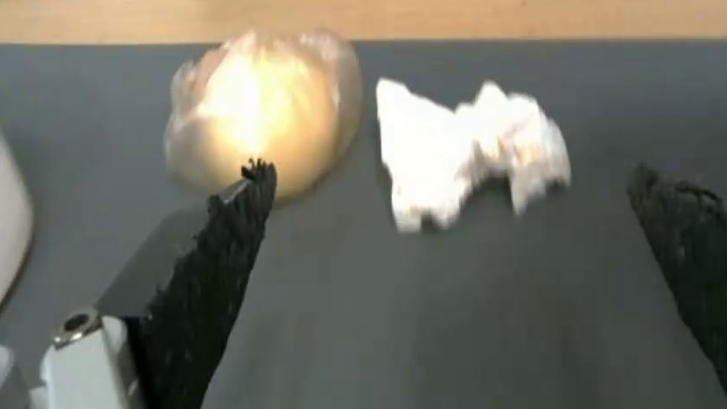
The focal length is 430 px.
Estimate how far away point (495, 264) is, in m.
0.209
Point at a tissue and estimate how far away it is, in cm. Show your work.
Location: (468, 149)
Edge pixels: (380, 156), (563, 136)
Apparent size = √((563 − 380)² + (156 − 136)²) = 184 px
Actual size ≈ 9.6 cm
Distance = focal length × actual size / apparent size = 430 × 9.6 / 184 = 22.4 cm
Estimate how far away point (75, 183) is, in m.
0.269
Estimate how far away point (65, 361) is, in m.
0.066
